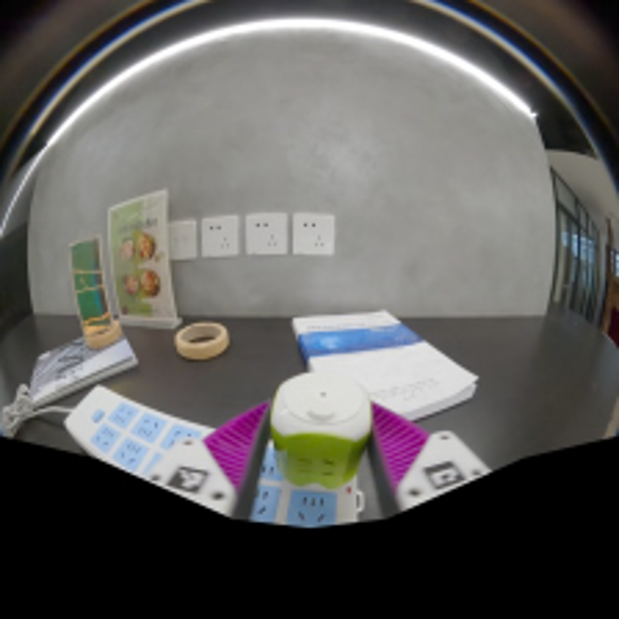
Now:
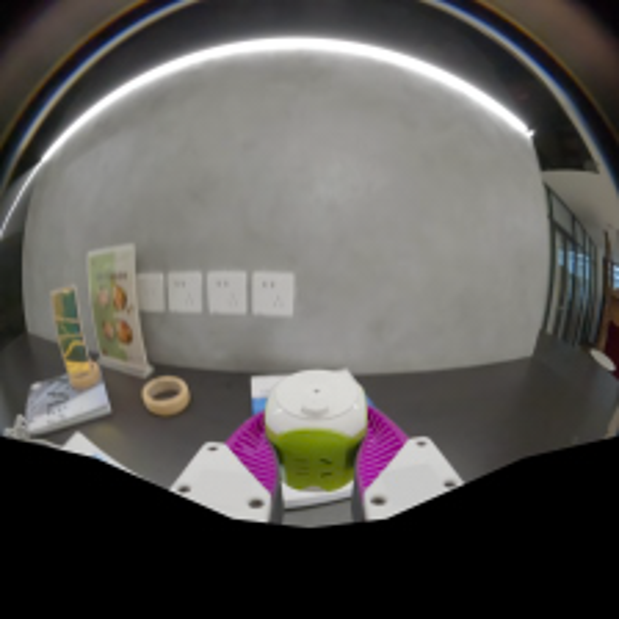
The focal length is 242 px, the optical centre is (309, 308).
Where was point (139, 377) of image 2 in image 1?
[166, 329]
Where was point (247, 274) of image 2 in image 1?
[287, 215]
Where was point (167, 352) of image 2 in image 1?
[196, 302]
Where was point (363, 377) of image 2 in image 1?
[402, 318]
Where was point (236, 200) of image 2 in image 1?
[275, 147]
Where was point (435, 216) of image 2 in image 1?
[458, 172]
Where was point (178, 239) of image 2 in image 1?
[214, 184]
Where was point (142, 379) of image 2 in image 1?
[171, 330]
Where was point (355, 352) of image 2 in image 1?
[391, 294]
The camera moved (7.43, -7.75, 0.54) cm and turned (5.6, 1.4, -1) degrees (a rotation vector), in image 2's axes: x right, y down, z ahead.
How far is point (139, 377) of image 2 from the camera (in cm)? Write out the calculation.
Match in image 1: (166, 329)
Lens distortion: too large to triangulate
Depth ≈ 45.4 cm
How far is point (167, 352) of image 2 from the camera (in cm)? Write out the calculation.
Match in image 1: (196, 302)
Lens distortion: too large to triangulate
Depth ≈ 52.0 cm
